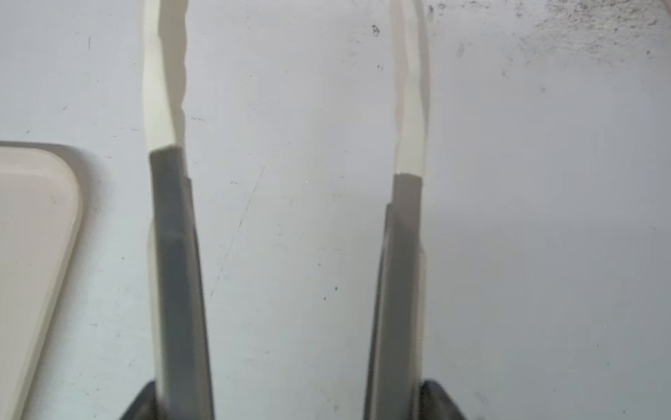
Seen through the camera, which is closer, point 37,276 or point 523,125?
point 37,276

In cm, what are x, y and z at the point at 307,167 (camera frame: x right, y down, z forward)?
(-1.6, -2.3, 25.5)

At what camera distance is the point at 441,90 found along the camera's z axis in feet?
0.923

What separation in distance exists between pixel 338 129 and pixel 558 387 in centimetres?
15.1

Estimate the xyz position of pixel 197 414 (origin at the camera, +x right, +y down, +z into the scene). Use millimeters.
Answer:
(-24, 32, 83)

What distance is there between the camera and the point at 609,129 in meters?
0.276

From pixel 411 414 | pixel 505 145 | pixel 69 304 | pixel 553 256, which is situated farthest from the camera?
pixel 505 145

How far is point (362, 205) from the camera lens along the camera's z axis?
24.9cm

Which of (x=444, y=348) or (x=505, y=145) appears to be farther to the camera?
(x=505, y=145)

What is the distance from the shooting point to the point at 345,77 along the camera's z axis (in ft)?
0.922

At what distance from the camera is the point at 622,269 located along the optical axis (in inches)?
9.67

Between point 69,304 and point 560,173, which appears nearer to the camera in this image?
point 69,304

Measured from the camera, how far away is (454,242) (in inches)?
9.64

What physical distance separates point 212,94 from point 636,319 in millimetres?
239

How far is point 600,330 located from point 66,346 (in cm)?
24.3

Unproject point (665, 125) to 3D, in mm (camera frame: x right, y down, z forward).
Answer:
(182, -46, 280)

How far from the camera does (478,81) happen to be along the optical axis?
0.285 metres

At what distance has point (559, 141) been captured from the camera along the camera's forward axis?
27.2cm

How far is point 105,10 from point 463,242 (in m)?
0.267

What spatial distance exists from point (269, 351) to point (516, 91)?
19.6 cm

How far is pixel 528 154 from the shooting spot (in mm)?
267

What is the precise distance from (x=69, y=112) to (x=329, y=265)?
176 millimetres

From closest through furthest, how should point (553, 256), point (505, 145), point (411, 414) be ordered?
point (411, 414), point (553, 256), point (505, 145)
